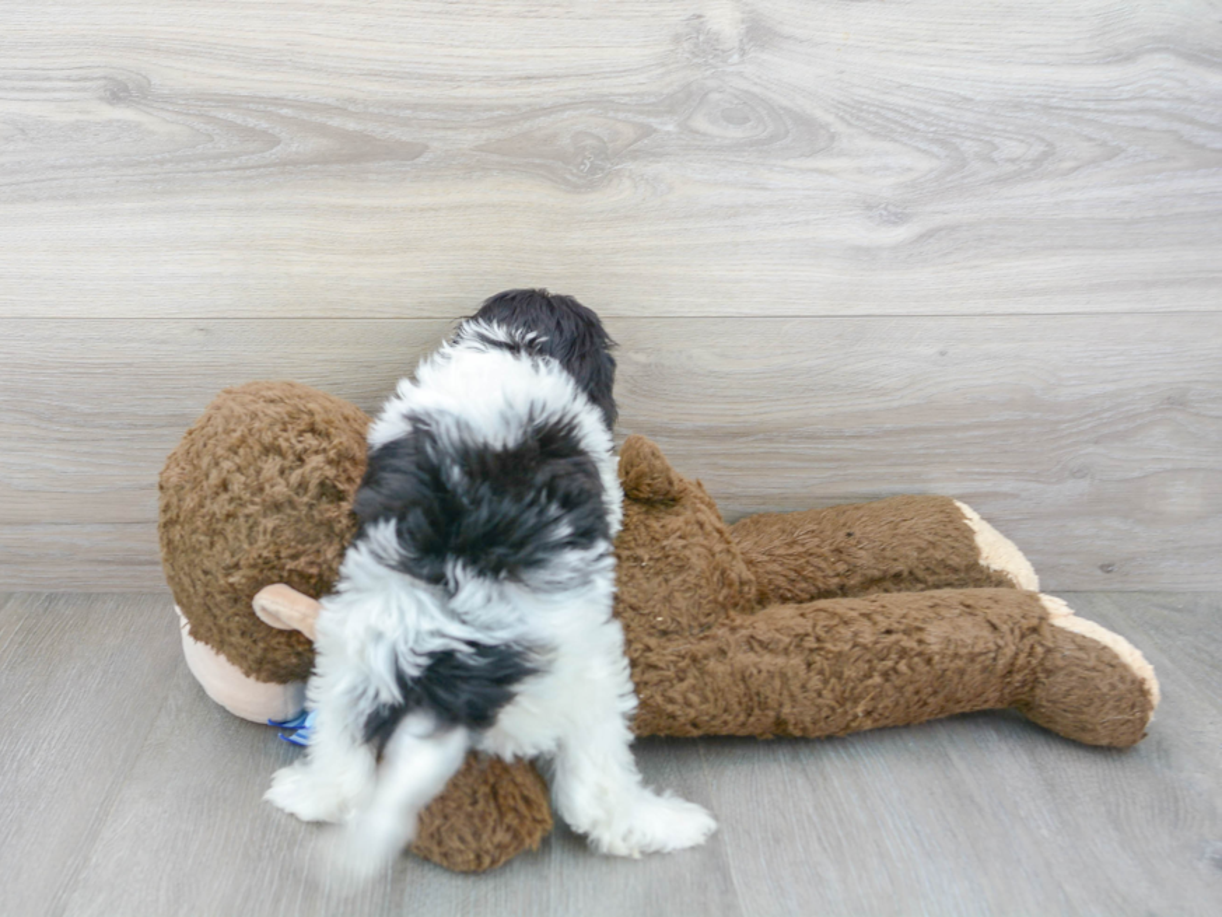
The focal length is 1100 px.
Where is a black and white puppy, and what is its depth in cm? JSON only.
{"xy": [485, 597], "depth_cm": 55.0}
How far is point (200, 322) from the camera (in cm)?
74.4
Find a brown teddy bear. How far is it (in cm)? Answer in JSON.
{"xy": [678, 606], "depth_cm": 64.4}
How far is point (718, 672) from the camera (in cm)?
64.1
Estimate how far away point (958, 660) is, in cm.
65.2
